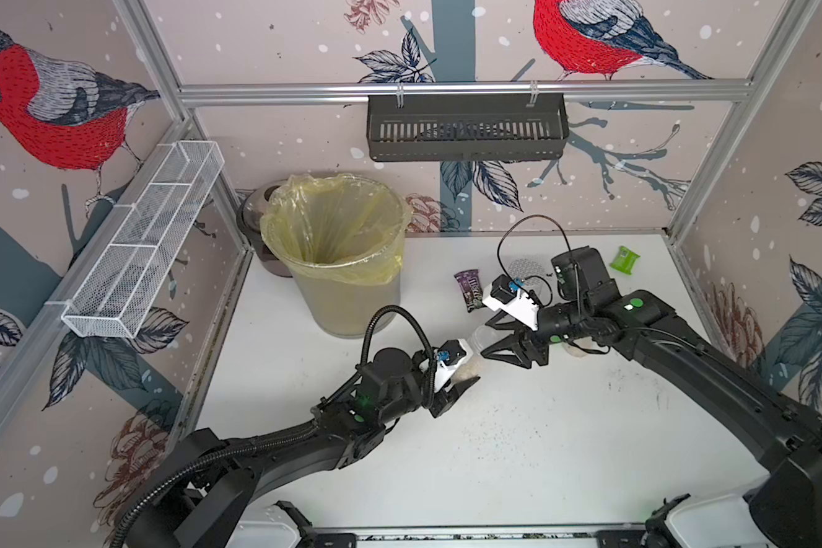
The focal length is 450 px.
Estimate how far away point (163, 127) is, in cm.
94.7
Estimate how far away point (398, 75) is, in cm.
95.5
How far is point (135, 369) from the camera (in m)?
0.850
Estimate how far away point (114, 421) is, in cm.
81.0
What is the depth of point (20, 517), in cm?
60.7
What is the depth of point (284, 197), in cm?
91.7
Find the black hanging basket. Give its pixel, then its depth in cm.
(409, 128), 108.7 cm
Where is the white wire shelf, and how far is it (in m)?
(109, 302), 0.710 m
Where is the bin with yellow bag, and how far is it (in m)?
(340, 240), 1.051 m
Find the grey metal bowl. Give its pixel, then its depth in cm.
(252, 202), 109.7 cm
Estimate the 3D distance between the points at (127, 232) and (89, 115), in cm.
19.9
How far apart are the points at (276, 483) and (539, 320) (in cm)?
41.1
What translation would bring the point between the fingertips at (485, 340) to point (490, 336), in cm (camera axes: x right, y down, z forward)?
1.1, -0.3, 2.2
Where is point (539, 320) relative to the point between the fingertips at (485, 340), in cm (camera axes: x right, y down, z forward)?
7.4, -4.1, -7.5
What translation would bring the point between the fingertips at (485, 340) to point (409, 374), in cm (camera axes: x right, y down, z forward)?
-12.0, 3.3, -10.2
